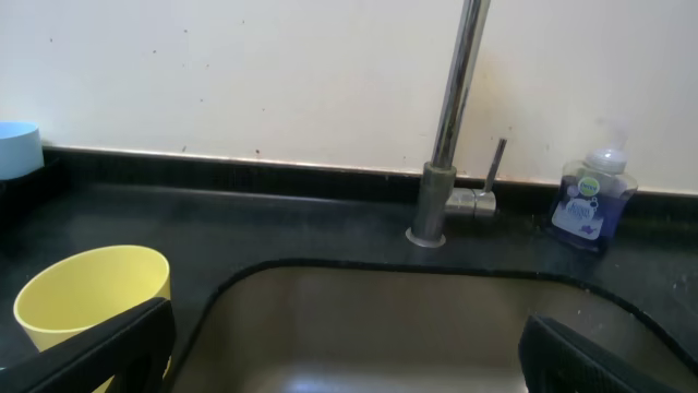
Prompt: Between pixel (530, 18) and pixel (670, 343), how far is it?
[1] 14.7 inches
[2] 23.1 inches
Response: [1]

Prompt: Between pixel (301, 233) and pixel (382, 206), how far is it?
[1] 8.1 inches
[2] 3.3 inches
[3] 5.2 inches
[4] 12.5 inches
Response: [3]

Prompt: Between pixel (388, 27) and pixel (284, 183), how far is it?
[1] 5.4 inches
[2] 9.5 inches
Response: [2]

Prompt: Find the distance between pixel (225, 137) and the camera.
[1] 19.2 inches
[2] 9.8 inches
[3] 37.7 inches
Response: [1]

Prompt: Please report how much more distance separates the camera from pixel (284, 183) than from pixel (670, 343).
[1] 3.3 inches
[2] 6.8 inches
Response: [2]

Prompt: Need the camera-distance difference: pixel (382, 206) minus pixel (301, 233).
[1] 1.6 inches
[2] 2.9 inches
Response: [2]

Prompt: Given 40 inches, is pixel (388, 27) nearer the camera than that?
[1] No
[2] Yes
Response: [2]

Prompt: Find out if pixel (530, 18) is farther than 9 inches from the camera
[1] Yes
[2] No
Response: [1]

